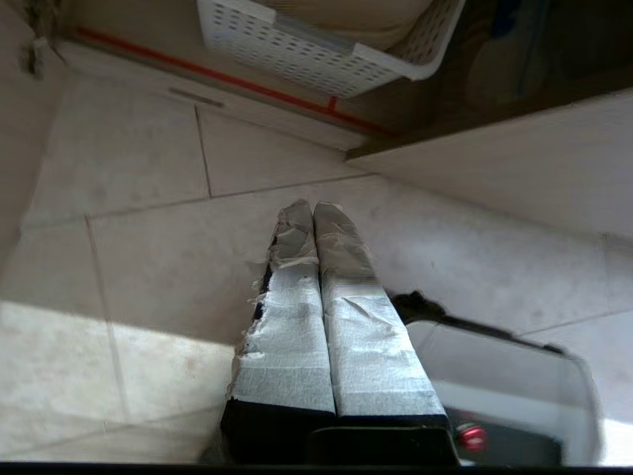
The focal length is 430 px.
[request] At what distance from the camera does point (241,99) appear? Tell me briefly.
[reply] Looks like 54.4 centimeters.
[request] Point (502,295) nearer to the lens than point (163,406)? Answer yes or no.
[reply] no
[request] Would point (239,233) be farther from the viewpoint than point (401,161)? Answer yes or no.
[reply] yes
